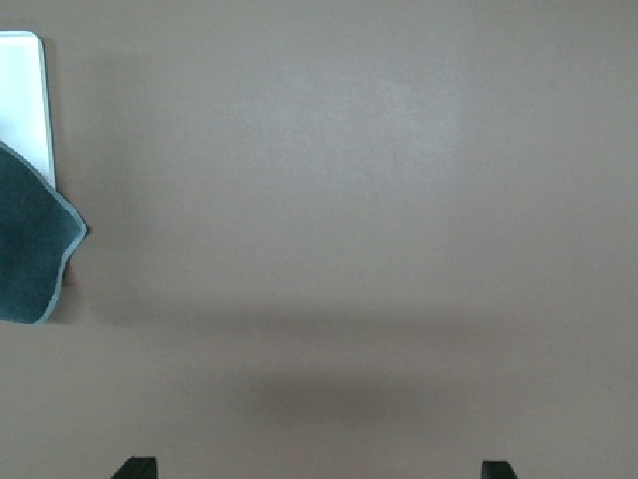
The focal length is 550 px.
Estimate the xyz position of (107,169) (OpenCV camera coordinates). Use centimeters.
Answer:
(-20.0, -6.6, 53.6)

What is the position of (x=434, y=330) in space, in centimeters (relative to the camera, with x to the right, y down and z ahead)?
(11.4, 9.0, 53.1)

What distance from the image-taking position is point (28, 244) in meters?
0.493

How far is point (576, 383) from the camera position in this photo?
0.528 meters

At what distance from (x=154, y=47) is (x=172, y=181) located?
12.4 centimetres

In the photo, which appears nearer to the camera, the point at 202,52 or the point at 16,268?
the point at 16,268

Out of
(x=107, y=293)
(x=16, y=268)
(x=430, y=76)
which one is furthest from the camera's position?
(x=107, y=293)

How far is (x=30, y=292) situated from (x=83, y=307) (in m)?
0.066

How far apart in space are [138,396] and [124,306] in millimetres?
92

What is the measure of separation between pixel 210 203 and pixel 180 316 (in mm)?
115

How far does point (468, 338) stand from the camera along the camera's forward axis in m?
0.530

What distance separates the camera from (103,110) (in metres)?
0.532

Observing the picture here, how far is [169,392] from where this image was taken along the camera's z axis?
1.804ft

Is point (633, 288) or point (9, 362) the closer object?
point (633, 288)

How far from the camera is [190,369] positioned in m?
0.547

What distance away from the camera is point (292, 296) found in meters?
0.536

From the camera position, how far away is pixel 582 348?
0.525 metres

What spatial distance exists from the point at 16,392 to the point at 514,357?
500 mm

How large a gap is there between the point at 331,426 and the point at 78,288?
285 millimetres

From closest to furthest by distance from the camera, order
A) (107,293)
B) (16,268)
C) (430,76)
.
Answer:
(16,268) → (430,76) → (107,293)

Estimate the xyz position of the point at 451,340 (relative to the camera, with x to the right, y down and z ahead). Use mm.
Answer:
(132, 100, 531)

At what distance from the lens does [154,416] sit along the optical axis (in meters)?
0.553
